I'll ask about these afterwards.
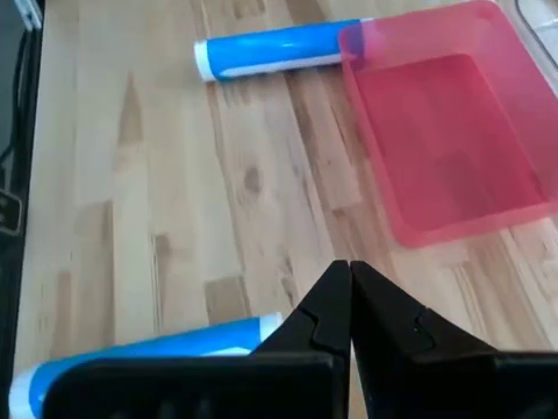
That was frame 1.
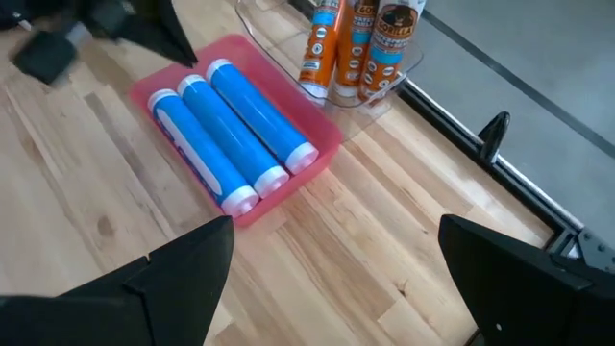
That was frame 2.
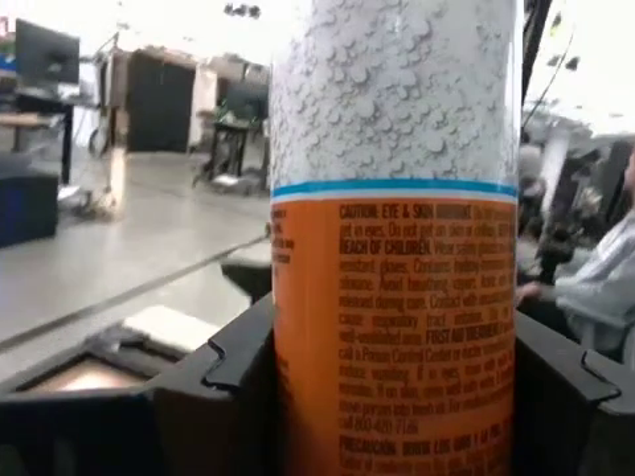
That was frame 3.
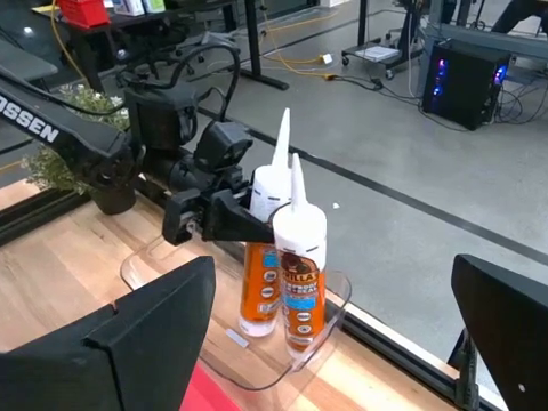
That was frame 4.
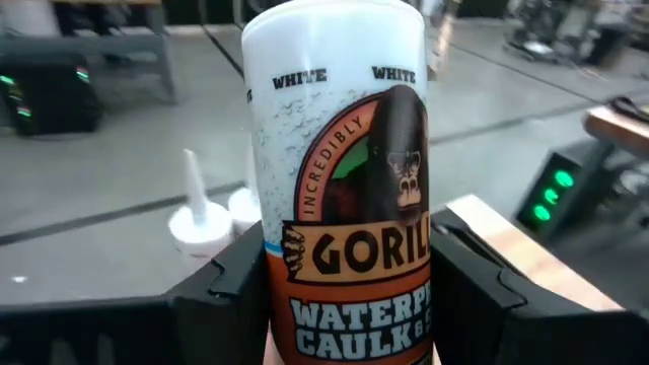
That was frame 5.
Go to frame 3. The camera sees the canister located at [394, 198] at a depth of 6 centimetres.
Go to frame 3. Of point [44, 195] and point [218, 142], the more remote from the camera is point [218, 142].
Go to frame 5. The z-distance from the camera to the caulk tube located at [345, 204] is 7 centimetres.
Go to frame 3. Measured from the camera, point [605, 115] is 396 centimetres away.
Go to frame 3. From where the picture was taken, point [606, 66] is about 384 centimetres away.
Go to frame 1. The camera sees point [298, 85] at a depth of 47 centimetres.
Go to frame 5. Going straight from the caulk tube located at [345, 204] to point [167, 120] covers 287 centimetres.
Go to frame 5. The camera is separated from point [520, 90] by 374 centimetres.
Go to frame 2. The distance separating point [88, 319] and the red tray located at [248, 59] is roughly 51 centimetres.
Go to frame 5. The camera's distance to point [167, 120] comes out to 259 centimetres.
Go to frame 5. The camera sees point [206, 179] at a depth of 203 centimetres.
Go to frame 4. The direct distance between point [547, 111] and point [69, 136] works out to 327 centimetres.
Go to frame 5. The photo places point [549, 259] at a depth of 60 centimetres.
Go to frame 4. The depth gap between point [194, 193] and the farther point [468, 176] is 172 centimetres.
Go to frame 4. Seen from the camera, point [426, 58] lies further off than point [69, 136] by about 228 centimetres.
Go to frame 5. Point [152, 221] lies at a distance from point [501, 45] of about 565 centimetres.
